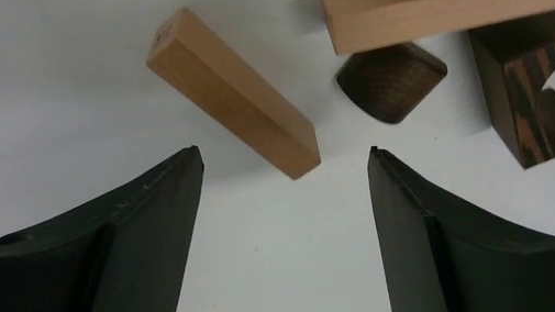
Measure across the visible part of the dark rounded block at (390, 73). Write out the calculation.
Actual span ≈ 3.1 cm
Endpoints: (359, 106), (417, 46)
Span in the image = √((417 − 359)² + (106 − 46)²) = 83 px
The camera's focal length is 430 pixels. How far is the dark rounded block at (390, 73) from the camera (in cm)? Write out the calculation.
Distance = focal length × actual span / span in the image = 430 × 3.1 / 83 = 16.1 cm
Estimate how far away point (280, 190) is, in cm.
21.0
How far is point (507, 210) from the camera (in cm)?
24.1
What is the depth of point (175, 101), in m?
0.173
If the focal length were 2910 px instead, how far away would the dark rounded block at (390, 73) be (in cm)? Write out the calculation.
Distance = focal length × actual span / span in the image = 2910 × 3.1 / 83 = 108.7 cm
